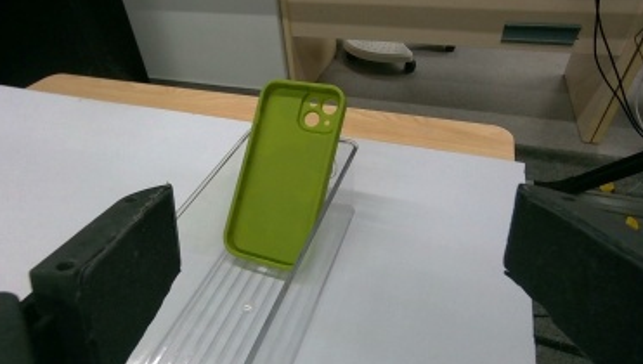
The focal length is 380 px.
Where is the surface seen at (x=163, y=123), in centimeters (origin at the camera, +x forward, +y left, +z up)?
(48.7, 20.8, 7.7)

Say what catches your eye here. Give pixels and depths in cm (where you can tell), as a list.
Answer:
- clear plastic tray (229, 325)
- green phone case (285, 174): 31.1 cm

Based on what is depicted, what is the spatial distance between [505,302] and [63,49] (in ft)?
5.464

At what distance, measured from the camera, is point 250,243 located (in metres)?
0.308

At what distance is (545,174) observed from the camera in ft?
4.251

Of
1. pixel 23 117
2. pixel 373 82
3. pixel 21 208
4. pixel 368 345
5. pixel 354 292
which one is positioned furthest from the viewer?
pixel 373 82

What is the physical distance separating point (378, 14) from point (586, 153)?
2.923ft

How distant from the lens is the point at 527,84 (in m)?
1.753

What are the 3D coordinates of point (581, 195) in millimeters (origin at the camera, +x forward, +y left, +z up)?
(1167, -792, -39)

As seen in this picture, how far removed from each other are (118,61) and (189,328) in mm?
1634

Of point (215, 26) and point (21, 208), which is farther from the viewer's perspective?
point (215, 26)

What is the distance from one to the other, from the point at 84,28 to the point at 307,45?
904 millimetres

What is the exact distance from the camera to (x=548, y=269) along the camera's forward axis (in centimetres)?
8.3

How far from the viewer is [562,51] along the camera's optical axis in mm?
1227

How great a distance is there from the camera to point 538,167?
132.2cm

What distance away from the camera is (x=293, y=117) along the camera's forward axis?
0.319m

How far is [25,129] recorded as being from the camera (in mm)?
505

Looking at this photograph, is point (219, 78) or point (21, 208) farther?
point (219, 78)
